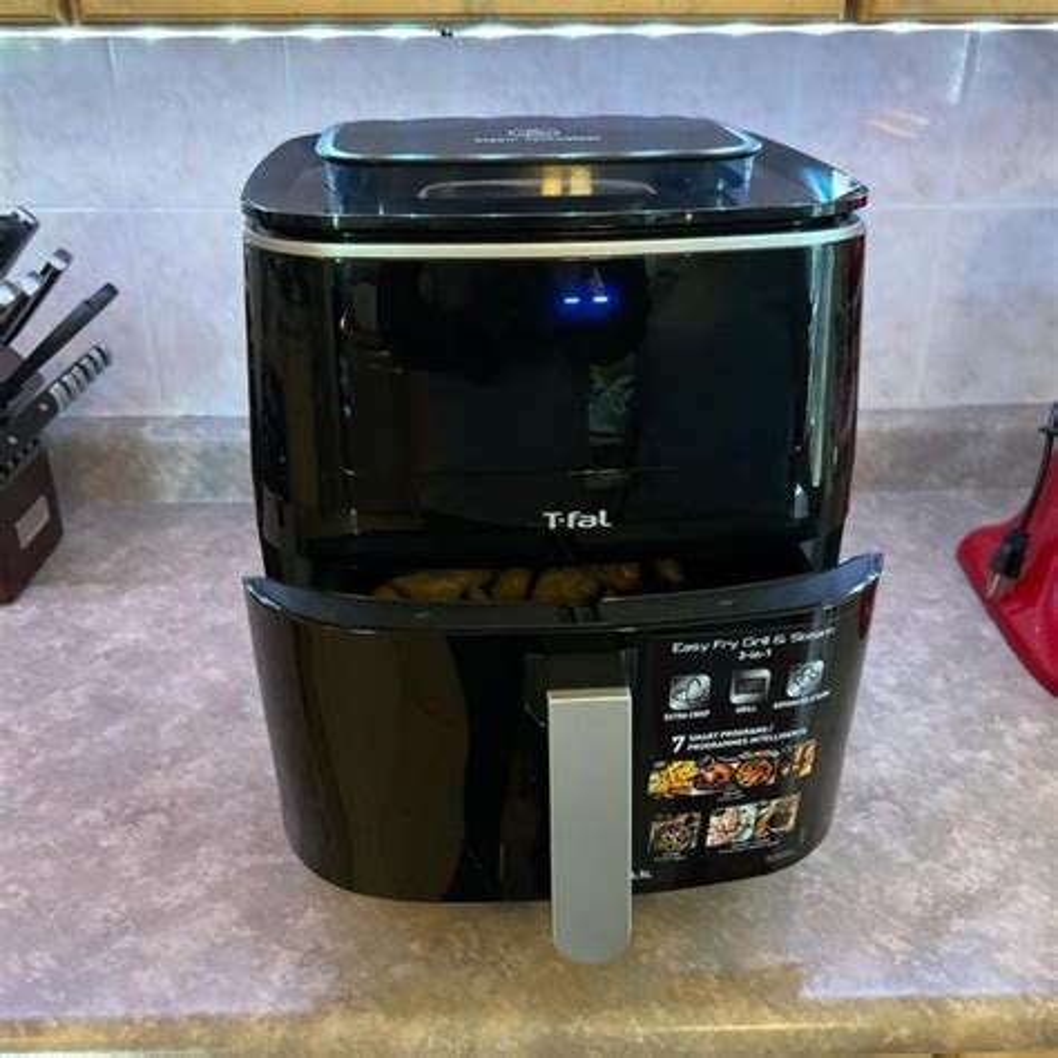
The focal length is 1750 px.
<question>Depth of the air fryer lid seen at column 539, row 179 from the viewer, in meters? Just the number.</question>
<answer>0.793</answer>
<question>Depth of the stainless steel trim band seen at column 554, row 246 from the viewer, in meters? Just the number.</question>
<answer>0.759</answer>
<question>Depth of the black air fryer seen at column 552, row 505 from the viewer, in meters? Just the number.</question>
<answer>0.802</answer>
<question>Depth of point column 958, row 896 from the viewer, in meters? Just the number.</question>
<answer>0.897</answer>
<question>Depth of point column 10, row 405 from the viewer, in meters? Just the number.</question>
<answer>1.170</answer>
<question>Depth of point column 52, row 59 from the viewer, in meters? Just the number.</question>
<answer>1.203</answer>
